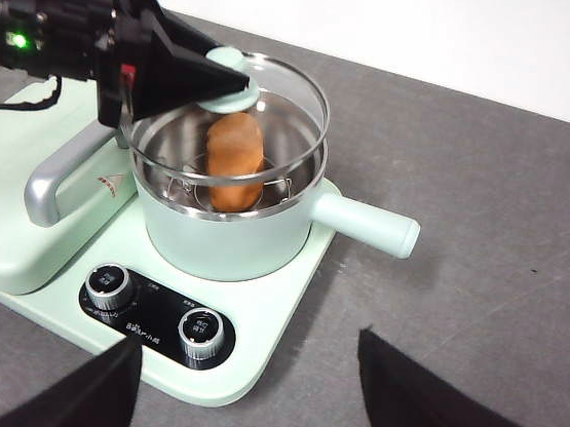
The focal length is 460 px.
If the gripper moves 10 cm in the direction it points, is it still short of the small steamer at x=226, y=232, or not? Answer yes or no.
Yes
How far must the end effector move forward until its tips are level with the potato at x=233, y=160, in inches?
Around 10.0 in to go.
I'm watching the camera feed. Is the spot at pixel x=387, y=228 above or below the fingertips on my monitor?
The spot at pixel x=387, y=228 appears above the fingertips in the image.
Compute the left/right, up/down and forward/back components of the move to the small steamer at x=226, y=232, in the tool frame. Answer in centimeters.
The gripper should go 1.7 cm to the left, 4.7 cm down and 20.9 cm forward.
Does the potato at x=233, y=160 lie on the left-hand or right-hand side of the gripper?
Confirmed: left.
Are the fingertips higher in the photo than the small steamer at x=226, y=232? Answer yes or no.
No.
